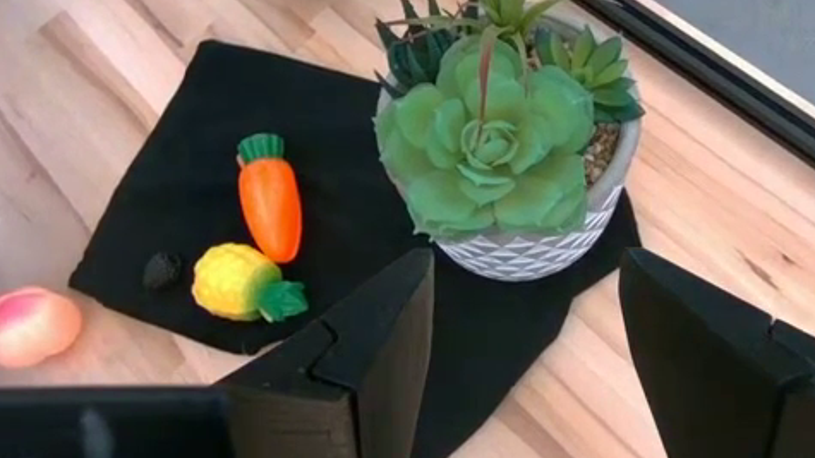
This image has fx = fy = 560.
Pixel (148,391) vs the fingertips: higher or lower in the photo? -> Pixel (148,391) is lower in the photo.
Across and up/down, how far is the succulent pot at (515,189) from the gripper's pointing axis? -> The gripper should go 0.3 centimeters right and 3.6 centimeters down.
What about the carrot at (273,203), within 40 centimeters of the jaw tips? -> yep
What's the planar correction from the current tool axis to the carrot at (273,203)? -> The sideways and vertical offset from the gripper's axis to the carrot at (273,203) is 15.4 centimeters left and 9.4 centimeters down.
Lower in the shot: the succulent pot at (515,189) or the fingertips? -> In the shot, the fingertips appear lower than the succulent pot at (515,189).
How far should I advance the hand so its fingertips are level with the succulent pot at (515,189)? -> Something like 13.2 centimeters.
